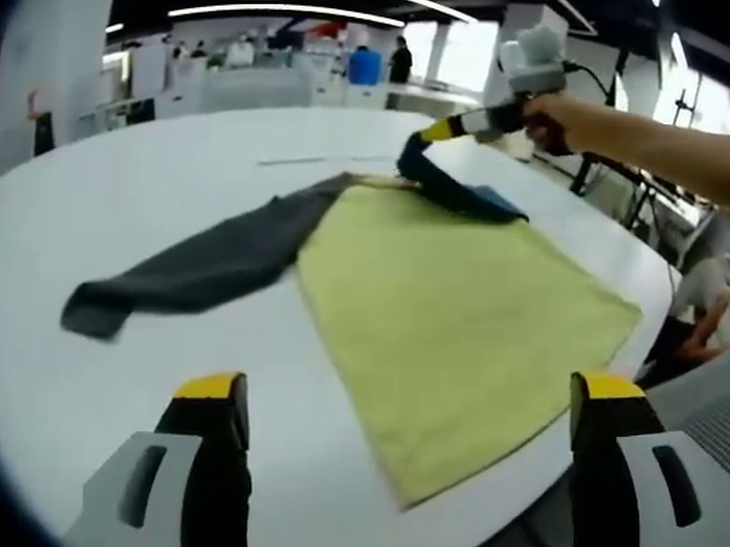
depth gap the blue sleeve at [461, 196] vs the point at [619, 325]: 151 millimetres
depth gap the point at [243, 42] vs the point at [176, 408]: 4048 millimetres
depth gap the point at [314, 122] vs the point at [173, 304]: 552 millimetres
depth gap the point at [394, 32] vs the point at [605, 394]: 4962 millimetres
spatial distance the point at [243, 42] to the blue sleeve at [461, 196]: 6277 millimetres
